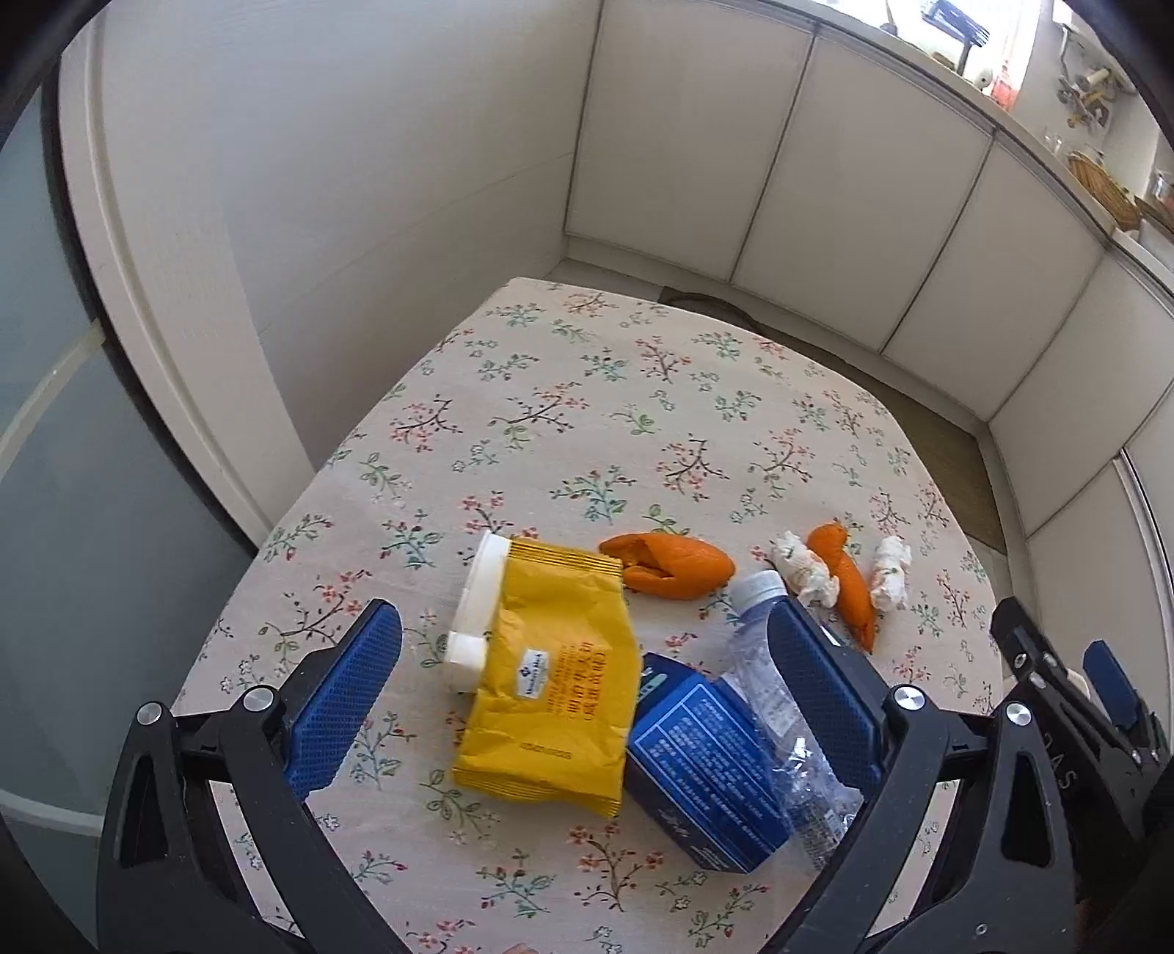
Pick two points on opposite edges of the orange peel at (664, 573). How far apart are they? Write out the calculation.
Physical size: about 4.1 cm
Edges: (660, 598), (671, 533)
Size in pixels = sqrt((671 - 660)^2 + (598 - 533)^2) = 66 px
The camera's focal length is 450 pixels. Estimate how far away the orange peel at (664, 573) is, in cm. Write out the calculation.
Depth = focal length * physical size / size in pixels = 450 * 4.1 / 66 = 28.0 cm
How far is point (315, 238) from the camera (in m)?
0.33
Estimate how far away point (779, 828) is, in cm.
16.1
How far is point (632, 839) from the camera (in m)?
0.19
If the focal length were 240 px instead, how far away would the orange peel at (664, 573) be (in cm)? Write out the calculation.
Depth = focal length * physical size / size in pixels = 240 * 4.1 / 66 = 14.9 cm
